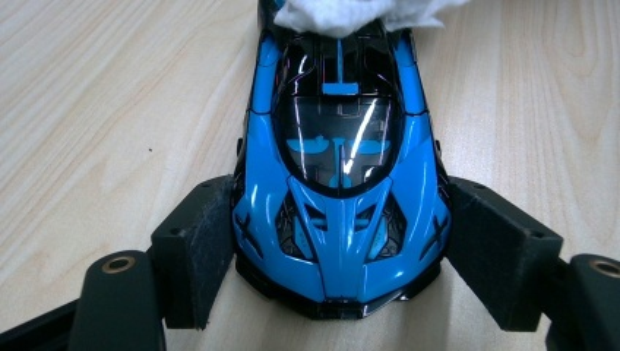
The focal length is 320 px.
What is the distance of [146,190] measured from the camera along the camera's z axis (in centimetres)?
12.5

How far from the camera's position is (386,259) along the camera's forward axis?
7.9 centimetres

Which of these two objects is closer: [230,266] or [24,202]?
[230,266]

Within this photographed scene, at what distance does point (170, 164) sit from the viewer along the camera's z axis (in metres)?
0.13

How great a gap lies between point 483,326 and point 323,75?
92 mm

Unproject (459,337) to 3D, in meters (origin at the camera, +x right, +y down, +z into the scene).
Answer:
(0.046, 0.050, 0.097)

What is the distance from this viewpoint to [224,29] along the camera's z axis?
168mm

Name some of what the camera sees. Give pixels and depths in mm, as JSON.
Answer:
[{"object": "blue toy car", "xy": [339, 182], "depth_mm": 87}]

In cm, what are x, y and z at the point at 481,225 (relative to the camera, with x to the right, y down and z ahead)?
(4.0, 1.2, 7.4)

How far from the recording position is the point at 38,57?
16.2 centimetres

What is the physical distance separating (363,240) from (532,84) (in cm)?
12.4

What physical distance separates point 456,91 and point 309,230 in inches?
4.15

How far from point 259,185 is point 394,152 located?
0.127ft

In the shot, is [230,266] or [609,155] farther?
[609,155]

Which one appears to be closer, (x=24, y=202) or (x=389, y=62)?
(x=389, y=62)

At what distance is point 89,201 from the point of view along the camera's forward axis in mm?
123

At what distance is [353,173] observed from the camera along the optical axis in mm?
87

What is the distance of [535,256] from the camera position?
2.38 inches
